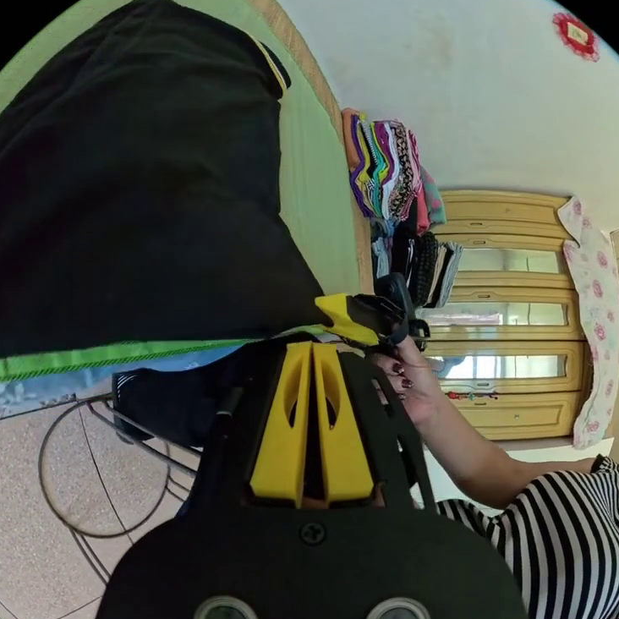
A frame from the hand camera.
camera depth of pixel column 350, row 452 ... 0.06 m.
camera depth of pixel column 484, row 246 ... 1.37 m.
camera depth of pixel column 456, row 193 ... 1.47 m.
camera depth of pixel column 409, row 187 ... 0.83 m.
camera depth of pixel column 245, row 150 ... 0.23 m.
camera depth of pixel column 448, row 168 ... 1.28 m.
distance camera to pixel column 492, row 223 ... 1.35 m.
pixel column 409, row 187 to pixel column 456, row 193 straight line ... 1.01 m.
